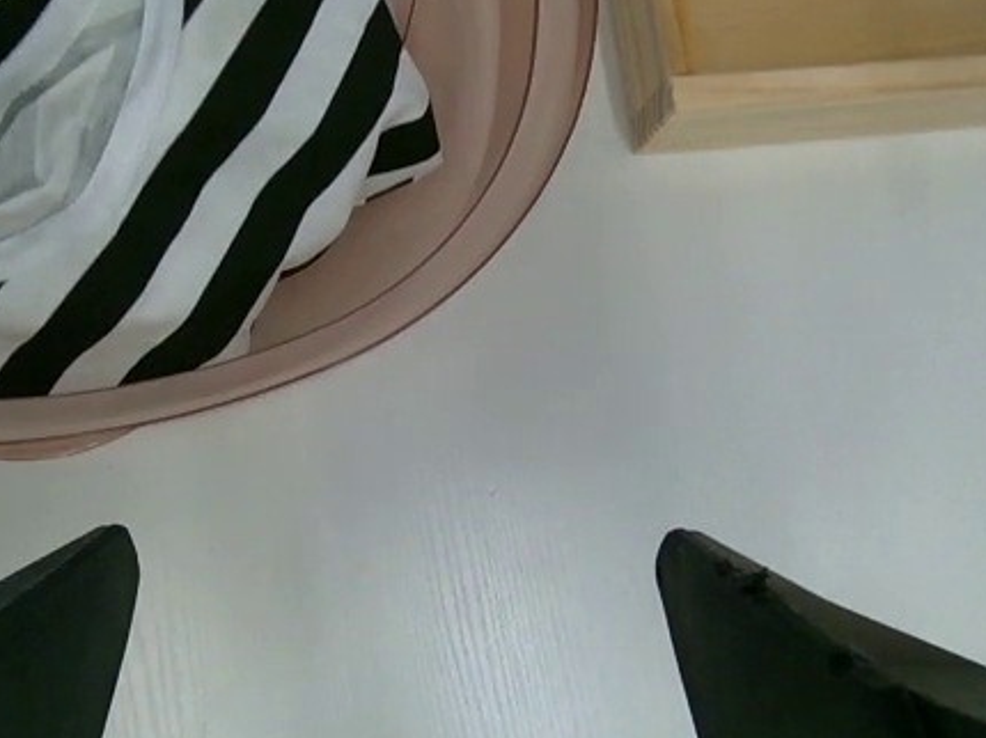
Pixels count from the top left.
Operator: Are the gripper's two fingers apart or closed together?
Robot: The two fingers are apart, with nothing held between them.
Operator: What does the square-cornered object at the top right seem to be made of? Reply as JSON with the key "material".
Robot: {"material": "wood"}
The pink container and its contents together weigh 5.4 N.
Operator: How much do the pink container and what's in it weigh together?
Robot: 5.4 N
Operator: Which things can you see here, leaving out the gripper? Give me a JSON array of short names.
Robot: ["pink round container", "striped fabric", "light wooden frame or tray", "white tabletop"]
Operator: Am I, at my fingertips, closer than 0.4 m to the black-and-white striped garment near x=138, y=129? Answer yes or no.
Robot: Yes.
